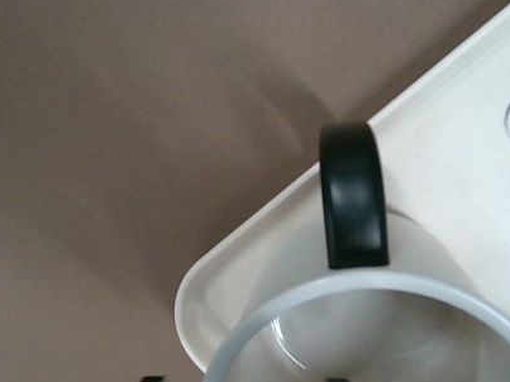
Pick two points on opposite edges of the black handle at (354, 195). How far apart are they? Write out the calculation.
Physical size ≈ 1.5 cm
Endpoints: (323, 198), (383, 193)
Size in pixels = √((383 - 323)² + (198 - 193)²) = 60 px
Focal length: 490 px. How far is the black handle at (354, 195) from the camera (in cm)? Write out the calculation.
Distance from the camera = focal length × physical size / size in pixels = 490 × 1.5 / 60 = 12.2 cm
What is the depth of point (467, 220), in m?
0.194
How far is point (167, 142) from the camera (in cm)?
20.2
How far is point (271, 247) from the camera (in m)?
0.204
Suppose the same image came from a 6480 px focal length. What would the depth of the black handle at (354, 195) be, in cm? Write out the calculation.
Distance from the camera = focal length × physical size / size in pixels = 6480 × 1.5 / 60 = 162.0 cm
